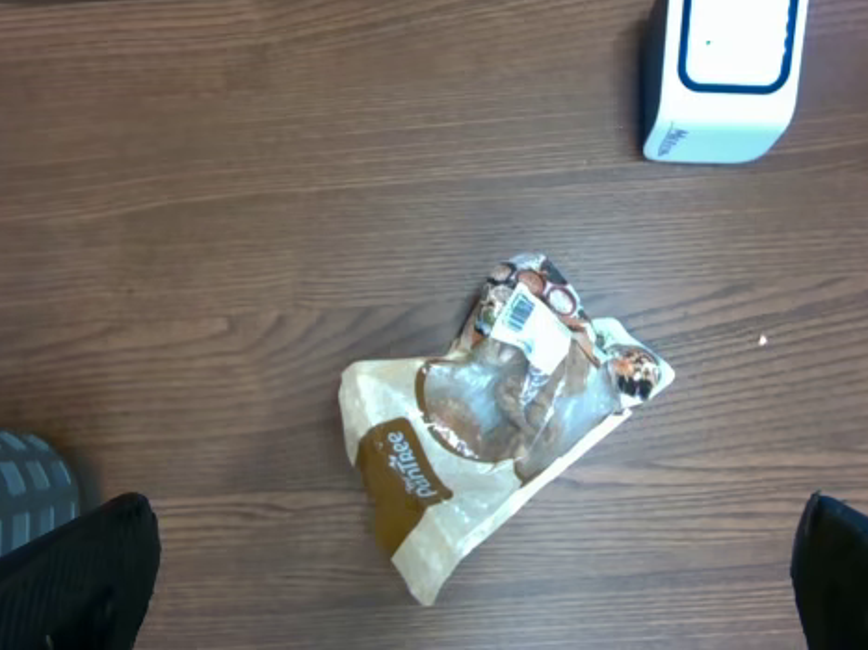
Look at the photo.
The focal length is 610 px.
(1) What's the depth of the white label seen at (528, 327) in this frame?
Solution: 0.377 m
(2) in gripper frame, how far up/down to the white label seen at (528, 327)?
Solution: 0.099 m down
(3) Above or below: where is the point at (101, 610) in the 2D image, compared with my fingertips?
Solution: below
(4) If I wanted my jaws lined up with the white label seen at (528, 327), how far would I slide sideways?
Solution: 0.038 m right
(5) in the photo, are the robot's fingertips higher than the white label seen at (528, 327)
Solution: no
